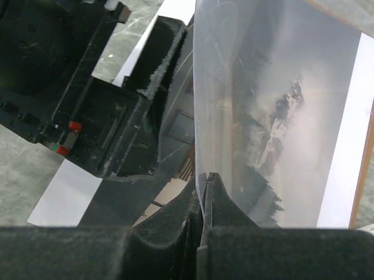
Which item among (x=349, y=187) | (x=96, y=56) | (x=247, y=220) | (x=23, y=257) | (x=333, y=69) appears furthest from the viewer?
(x=333, y=69)

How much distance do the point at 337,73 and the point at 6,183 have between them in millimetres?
395

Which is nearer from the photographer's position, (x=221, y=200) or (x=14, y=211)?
(x=221, y=200)

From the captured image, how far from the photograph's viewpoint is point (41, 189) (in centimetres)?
29.4

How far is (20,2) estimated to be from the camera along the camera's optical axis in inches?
5.73

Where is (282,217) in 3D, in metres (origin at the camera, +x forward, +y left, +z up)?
(0.312, -0.103, -0.083)

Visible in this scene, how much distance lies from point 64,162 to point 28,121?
0.128 meters

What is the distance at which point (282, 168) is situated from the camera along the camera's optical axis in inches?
12.92

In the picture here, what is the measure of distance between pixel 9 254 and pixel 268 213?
1.004ft

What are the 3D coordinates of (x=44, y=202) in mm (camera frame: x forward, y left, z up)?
(290, 130, -57)

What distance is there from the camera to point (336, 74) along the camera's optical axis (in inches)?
14.77

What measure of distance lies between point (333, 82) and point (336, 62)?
33mm

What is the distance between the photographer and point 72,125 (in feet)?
0.577

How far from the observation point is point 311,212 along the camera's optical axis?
1.040 feet

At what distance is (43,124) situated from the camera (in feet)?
0.558

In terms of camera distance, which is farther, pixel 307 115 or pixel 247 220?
pixel 307 115

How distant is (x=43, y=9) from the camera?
157 millimetres

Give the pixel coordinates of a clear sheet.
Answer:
(231, 61)
